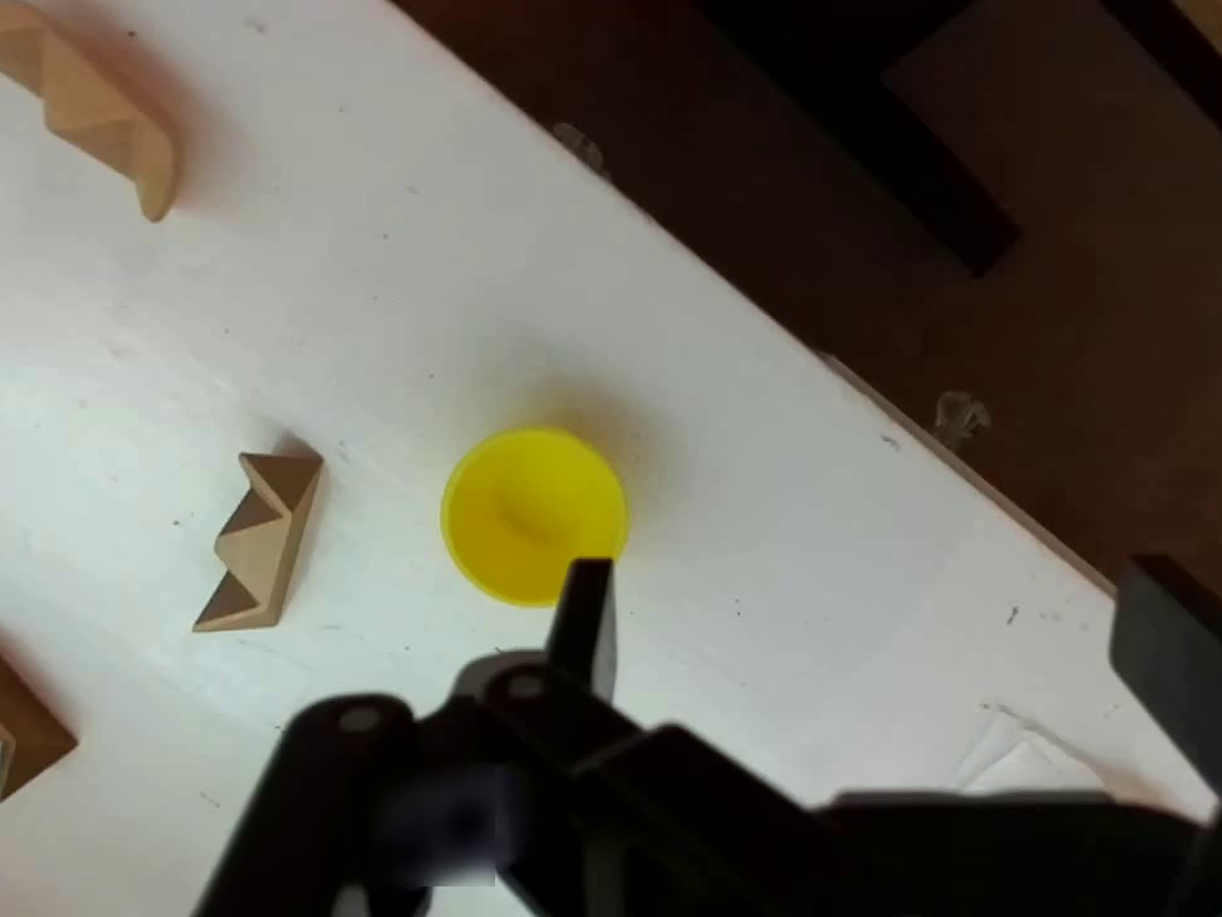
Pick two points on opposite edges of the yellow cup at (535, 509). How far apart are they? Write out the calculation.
Real span ≈ 5.7 cm
Edges: (457, 566), (603, 460)
Apparent span = √((603 − 457)² + (566 − 460)²) = 180 px
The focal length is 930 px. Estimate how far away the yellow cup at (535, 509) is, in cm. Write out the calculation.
Depth = focal length × real span / apparent span = 930 × 5.7 / 180 = 29.4 cm
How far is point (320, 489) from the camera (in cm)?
32.5
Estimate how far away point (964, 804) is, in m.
0.10
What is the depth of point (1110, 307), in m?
1.08
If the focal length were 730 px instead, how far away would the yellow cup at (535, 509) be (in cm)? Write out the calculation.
Depth = focal length × real span / apparent span = 730 × 5.7 / 180 = 23.1 cm
